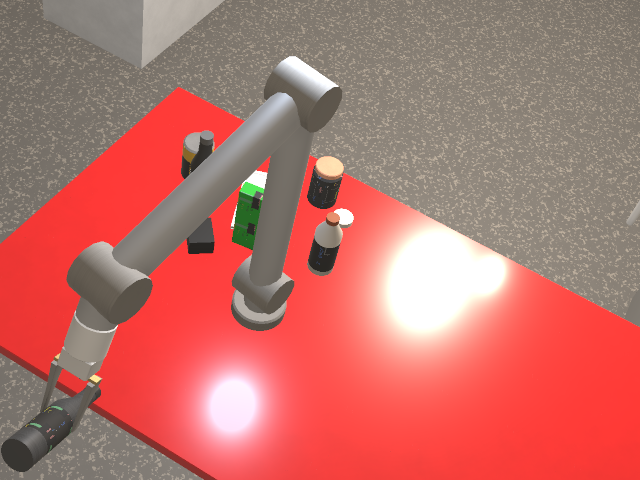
Question: If I drew a straight line from the bottle at (325,245) to the jar at (325,182), how long would it be (centimetres)? Answer in JSON.
Answer: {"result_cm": 20}

Question: What distance separates the bottle at (325,245) from the camera (centimetres)? Answer in JSON.
Answer: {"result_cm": 205}

Question: Guess how far point (338,335) is from the lens. Answer in centimetres. Answer in JSON.
Answer: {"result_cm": 203}

